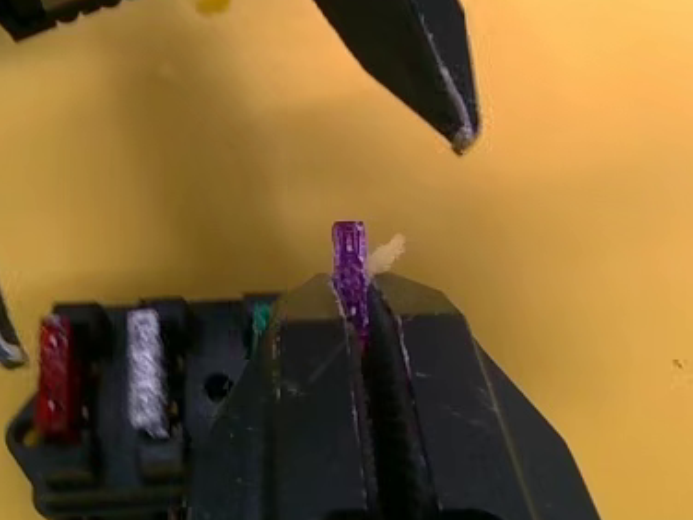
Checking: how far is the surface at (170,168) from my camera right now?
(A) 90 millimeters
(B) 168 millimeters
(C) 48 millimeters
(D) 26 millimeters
B
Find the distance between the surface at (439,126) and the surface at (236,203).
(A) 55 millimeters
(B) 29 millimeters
A
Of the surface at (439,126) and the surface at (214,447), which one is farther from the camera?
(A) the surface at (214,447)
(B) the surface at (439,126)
B
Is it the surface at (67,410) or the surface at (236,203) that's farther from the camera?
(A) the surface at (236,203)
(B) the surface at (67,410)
A
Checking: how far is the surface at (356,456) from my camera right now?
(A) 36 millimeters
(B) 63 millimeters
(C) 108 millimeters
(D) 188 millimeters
B
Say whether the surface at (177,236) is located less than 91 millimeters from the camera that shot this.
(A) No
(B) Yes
A
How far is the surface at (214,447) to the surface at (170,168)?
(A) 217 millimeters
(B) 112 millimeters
B
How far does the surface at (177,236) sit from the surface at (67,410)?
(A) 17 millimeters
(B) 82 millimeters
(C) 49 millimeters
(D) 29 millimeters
C
